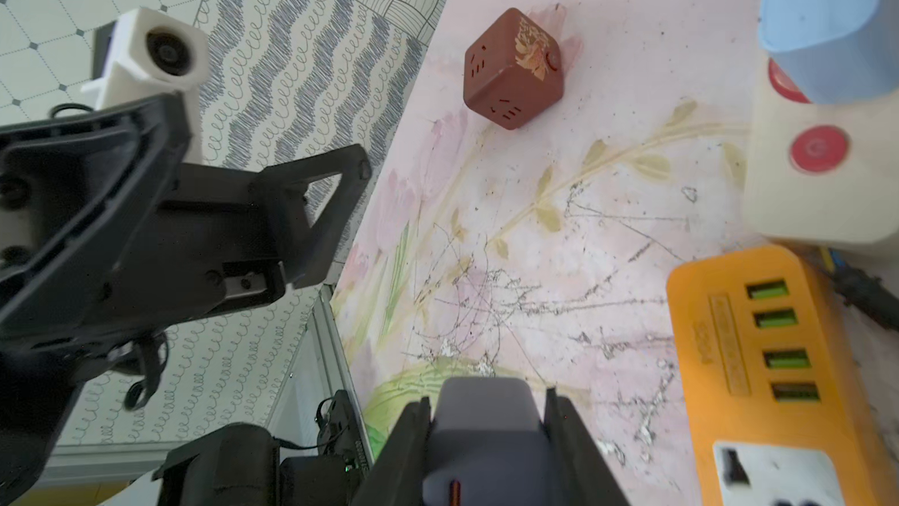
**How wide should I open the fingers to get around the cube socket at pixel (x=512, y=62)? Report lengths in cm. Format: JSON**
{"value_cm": 8.0}

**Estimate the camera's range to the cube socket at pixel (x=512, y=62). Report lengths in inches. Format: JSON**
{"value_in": 10.4}

